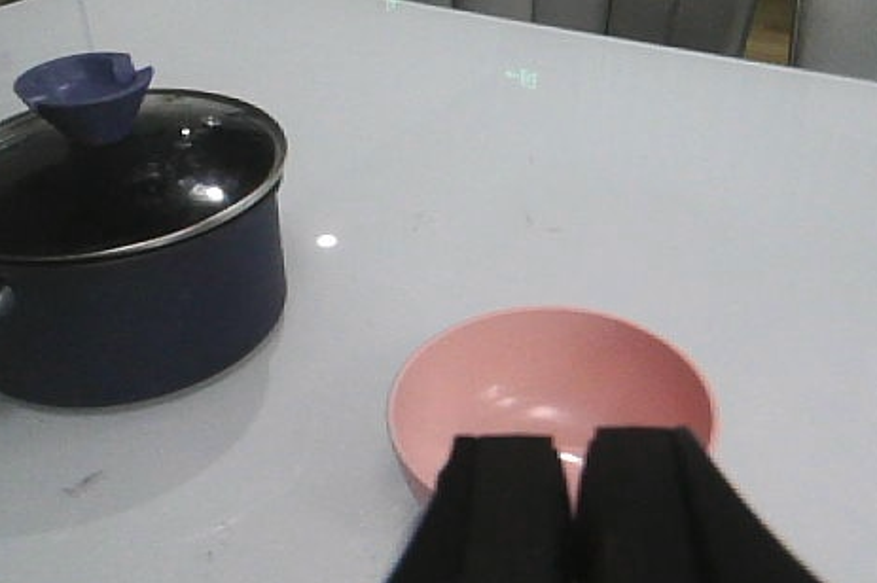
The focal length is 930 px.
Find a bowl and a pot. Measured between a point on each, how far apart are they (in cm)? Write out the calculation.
Bowl: at (559, 373), depth ≈ 44.1 cm
Pot: at (116, 269), depth ≈ 40.5 cm
Difference in the image plane ≈ 19.8 cm
Depth difference = 44.1 − 40.5 = 3.6 cm
Distance = √(difference in the image plane² + depth difference²) = √(19.8² + 3.6²) = 20.1 cm
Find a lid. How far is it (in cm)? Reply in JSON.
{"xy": [36, 195], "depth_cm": 43.2}
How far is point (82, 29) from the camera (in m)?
0.91
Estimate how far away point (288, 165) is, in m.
0.68
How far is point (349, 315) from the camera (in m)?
0.52
